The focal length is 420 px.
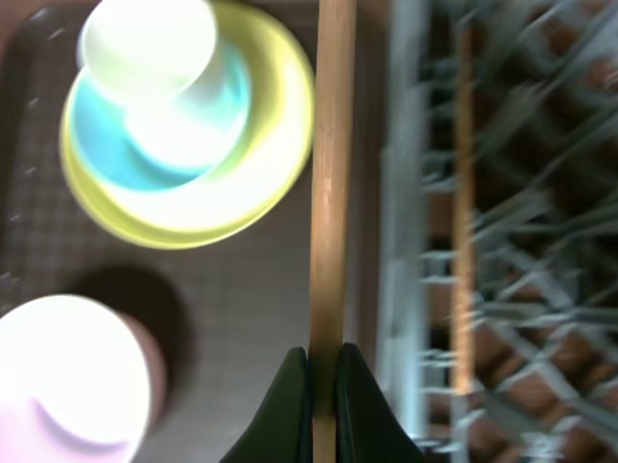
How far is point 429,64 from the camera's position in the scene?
28.9cm

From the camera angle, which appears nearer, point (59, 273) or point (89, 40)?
point (89, 40)

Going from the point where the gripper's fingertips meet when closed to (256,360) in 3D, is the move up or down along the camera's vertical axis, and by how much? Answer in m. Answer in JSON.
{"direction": "down", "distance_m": 0.053}

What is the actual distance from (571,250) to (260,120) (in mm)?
227

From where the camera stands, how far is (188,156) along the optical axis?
0.291 meters

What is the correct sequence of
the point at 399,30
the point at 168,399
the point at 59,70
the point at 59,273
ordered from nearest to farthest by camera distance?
1. the point at 399,30
2. the point at 168,399
3. the point at 59,273
4. the point at 59,70

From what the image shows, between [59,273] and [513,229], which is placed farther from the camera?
[59,273]

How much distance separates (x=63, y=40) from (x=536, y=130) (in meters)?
0.372

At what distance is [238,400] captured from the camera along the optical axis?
280mm

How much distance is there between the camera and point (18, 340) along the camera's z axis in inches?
10.79

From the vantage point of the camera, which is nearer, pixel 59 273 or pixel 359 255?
pixel 359 255

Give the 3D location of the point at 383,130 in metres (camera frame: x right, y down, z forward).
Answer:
(0.053, -0.072, 0.295)

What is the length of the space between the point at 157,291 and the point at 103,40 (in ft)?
0.538

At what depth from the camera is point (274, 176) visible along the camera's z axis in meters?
0.295

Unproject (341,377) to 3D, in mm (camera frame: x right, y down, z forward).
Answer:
(6, 29, 82)

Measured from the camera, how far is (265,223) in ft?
0.979

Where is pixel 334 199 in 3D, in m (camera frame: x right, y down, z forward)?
(0.005, -0.007, 0.088)

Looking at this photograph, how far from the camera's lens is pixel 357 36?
0.309m

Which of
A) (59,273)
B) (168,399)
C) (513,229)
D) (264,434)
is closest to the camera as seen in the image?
(264,434)

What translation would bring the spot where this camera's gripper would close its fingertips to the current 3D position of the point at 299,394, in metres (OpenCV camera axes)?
(-0.003, -0.006, -0.021)

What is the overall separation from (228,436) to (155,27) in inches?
10.19

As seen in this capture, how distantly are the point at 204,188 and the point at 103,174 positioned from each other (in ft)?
0.216

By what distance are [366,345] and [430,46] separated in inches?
8.28

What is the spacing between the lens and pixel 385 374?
25.5 centimetres

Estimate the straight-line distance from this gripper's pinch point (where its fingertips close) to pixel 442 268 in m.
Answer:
0.191

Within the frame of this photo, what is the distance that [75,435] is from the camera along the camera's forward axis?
11.32 inches

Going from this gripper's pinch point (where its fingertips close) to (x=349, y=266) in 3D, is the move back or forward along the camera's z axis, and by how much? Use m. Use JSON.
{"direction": "forward", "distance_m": 0.186}
